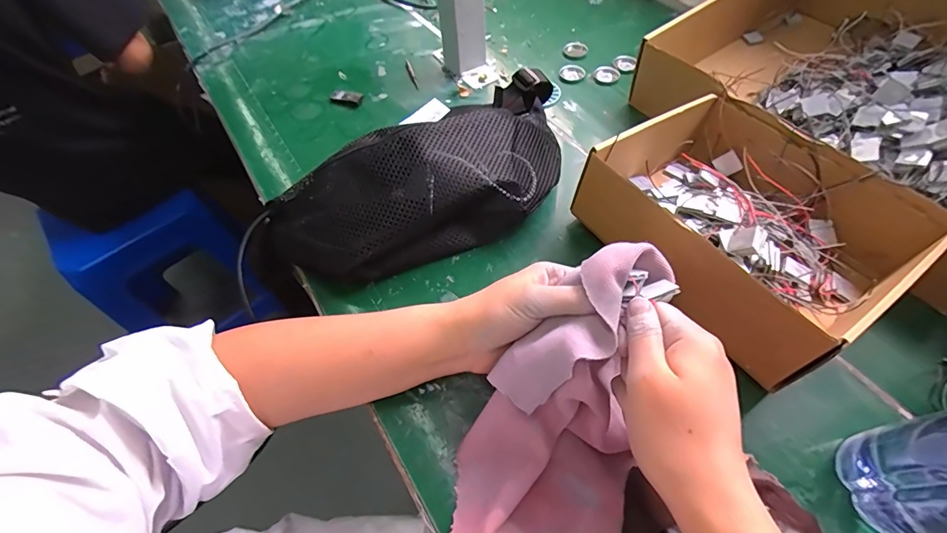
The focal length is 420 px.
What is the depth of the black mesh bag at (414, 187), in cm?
38.3
